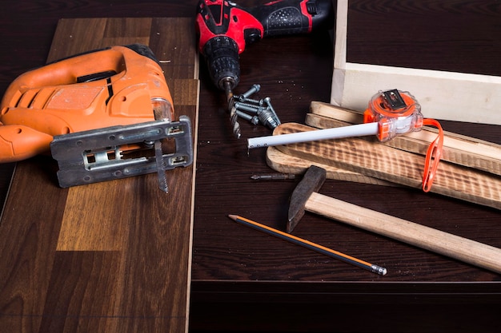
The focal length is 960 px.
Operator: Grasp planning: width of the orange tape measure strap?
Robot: about 0.017 metres
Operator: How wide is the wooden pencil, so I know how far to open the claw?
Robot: about 0.006 metres
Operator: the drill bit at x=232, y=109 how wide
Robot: about 0.008 metres
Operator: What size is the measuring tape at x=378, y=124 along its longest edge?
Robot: about 0.221 metres
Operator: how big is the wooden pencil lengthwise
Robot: about 0.180 metres
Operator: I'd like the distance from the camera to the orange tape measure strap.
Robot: about 1.098 metres
